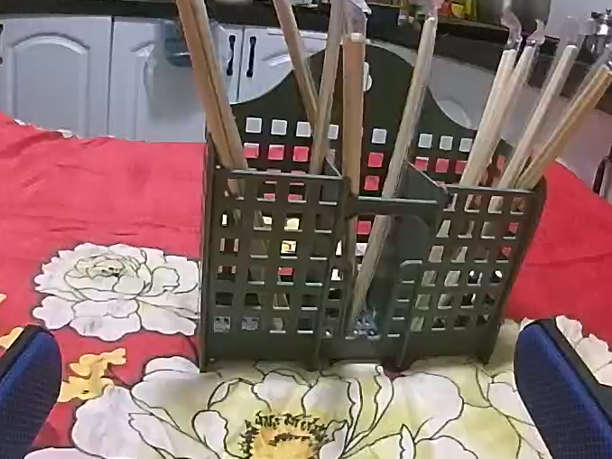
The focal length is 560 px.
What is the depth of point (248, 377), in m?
0.27
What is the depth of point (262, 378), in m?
0.26
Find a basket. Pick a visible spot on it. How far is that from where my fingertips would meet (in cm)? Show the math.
Where the fingertips would meet: pixel (278, 327), depth ≈ 13.1 cm
Basket: pixel (278, 274), depth ≈ 27.0 cm
Forward = object depth - fingertip depth = 27.0 - 13.1 = 13.9 cm
Right of the fingertips ≈ 0.0 cm
Down from the fingertips ≈ 1.0 cm
Total distance = √(forward² + right² + down²) = √(13.9² + 0.0² + 1.0²) = 13.9 cm
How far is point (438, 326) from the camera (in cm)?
29.9
